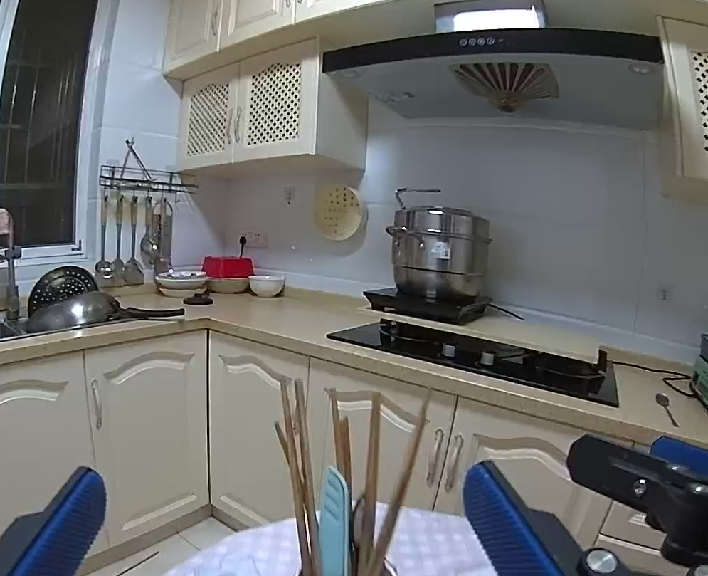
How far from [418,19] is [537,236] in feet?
2.526

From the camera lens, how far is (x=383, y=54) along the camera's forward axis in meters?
1.030

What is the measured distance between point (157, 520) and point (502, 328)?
48.62 inches

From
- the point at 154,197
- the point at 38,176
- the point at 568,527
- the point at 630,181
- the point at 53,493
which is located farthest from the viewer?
the point at 154,197

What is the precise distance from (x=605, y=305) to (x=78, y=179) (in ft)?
6.443

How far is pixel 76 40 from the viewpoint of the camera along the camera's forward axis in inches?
52.57

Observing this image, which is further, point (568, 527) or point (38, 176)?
point (38, 176)

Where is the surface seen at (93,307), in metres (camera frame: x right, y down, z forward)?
(-0.752, 0.041, 1.114)

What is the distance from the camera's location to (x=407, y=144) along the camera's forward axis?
1.561m

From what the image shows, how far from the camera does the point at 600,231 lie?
122.5cm

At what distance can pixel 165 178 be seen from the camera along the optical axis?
1.741m

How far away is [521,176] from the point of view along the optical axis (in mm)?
1352

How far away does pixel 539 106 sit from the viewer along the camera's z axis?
1248 mm

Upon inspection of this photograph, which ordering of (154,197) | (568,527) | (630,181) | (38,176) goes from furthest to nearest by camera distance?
(154,197) → (38,176) → (630,181) → (568,527)

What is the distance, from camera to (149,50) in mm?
1569

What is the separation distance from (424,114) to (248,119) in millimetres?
644

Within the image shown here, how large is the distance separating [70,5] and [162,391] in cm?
164.1

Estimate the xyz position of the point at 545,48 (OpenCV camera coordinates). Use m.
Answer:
(0.450, -0.547, 0.820)

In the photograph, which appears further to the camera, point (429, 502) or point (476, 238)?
point (476, 238)

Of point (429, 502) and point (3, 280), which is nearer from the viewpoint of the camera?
point (429, 502)

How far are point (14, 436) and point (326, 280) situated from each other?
1.282 meters

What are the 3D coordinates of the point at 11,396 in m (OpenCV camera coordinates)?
(-0.810, 0.240, 0.786)

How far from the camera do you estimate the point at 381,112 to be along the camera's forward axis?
160.1cm
